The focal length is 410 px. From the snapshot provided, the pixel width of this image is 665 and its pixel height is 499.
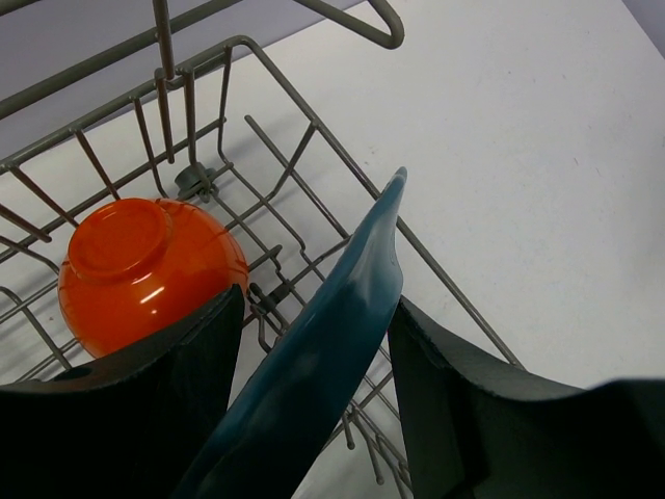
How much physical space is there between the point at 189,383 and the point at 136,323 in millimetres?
135

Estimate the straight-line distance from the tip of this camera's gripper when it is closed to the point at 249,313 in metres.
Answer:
0.191

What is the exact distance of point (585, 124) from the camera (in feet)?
1.728

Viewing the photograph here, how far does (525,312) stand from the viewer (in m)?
0.432

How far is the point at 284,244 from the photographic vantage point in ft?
1.185

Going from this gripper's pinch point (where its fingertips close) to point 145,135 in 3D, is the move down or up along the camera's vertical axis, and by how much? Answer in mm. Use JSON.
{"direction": "up", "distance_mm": 81}

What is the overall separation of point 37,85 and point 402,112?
36.2 centimetres

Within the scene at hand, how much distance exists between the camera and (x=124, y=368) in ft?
0.260

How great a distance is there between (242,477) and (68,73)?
13.9 centimetres

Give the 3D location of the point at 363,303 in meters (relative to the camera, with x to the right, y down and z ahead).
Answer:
(0.010, 0.016, 0.126)

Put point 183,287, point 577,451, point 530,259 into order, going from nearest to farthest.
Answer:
point 577,451 < point 183,287 < point 530,259

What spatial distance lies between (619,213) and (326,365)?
546mm

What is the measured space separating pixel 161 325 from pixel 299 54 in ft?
1.029

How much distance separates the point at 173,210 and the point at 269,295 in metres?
0.106

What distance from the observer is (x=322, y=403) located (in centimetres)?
11.6

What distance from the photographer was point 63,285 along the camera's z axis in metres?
0.217

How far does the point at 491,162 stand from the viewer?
46.2cm

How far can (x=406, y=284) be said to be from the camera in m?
0.394

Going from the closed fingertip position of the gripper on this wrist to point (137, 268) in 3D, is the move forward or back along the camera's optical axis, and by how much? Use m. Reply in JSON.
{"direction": "forward", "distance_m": 0.055}

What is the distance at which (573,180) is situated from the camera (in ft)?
1.631

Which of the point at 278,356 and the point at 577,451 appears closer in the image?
the point at 577,451

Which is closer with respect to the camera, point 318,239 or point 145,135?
point 145,135

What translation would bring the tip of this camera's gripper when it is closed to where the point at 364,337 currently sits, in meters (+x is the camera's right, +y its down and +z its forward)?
(0.016, 0.009, -0.023)

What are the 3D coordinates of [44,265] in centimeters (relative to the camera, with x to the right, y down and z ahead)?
(-21.4, 1.0, 30.0)

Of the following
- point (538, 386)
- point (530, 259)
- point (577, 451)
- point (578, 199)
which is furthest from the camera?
point (578, 199)

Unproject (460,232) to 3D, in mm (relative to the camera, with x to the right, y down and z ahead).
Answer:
(136, -21, 427)

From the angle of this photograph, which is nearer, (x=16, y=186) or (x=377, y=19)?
(x=16, y=186)
